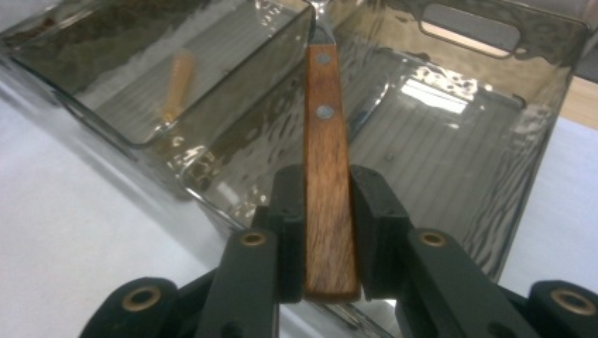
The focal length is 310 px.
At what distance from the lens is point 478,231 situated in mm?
190

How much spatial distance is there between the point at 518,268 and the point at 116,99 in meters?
0.369

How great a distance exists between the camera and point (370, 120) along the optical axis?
0.277 meters

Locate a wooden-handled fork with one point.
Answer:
[327,183]

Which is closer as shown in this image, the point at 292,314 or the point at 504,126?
the point at 292,314

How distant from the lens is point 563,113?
10.81 inches

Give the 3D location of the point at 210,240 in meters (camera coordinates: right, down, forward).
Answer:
(-0.064, 0.052, 0.224)

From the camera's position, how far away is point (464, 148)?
10.19 inches

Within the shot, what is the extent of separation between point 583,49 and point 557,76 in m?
0.020

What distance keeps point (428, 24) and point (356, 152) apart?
14.6cm

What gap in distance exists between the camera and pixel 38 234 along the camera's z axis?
9.09 inches

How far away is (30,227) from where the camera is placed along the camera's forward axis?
0.769 feet

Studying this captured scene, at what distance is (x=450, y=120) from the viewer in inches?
10.83

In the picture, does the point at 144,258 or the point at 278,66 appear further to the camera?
the point at 278,66

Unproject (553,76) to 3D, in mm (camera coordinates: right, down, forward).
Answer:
(198, -72, 236)

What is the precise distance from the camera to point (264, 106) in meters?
0.196

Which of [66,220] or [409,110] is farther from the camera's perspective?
[409,110]

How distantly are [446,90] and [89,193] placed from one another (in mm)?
330
